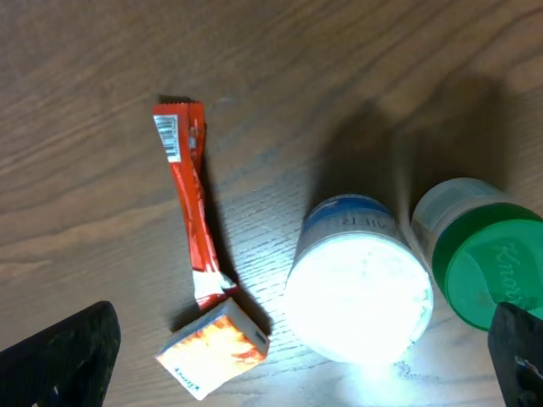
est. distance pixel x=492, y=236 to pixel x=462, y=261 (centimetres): 2
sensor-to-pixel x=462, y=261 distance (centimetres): 17
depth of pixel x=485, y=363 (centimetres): 29
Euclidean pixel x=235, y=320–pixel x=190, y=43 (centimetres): 20
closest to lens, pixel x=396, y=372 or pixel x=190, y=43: pixel x=190, y=43
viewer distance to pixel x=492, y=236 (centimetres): 17
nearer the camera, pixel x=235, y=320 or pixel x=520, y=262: pixel x=520, y=262
